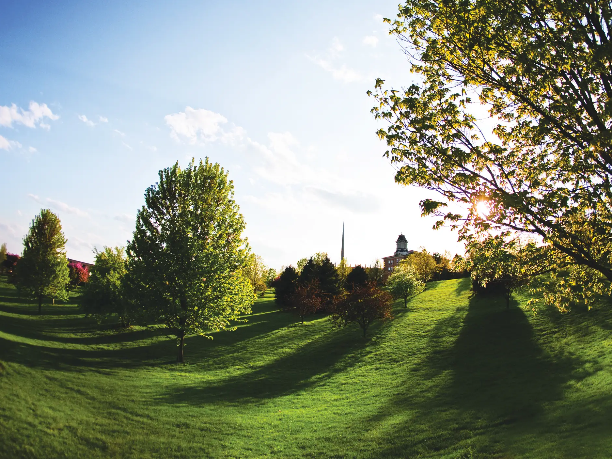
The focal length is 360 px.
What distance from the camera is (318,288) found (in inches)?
1952

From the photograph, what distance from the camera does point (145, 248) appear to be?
28123 millimetres

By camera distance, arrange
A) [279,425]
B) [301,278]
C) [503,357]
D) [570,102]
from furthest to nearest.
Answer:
[301,278], [503,357], [279,425], [570,102]

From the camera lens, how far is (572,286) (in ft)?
37.2

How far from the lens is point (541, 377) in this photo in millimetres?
17999

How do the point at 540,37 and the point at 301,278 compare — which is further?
the point at 301,278

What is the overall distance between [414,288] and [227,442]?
34042mm

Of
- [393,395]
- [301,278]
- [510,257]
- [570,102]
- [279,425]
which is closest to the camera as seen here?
[570,102]

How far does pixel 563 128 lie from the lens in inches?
382

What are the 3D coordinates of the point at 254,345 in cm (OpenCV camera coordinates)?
(-461, 1083, 3391)

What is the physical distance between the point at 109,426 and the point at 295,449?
7.63 metres

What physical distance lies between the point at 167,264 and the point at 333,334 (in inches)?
687

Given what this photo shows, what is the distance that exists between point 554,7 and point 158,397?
23608 millimetres

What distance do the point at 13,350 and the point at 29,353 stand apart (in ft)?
2.89

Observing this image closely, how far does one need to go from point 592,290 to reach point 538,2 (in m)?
9.73

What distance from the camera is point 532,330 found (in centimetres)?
2609

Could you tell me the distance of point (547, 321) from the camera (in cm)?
2701

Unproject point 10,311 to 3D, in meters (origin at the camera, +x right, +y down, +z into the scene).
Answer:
(-35.30, 9.98, 46.95)

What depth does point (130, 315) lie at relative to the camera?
1159 inches

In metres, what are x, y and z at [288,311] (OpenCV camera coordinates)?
(-2.36, 11.88, 52.00)

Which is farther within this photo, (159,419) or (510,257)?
(159,419)

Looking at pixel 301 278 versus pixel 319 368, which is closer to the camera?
pixel 319 368

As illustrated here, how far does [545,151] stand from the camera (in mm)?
10961
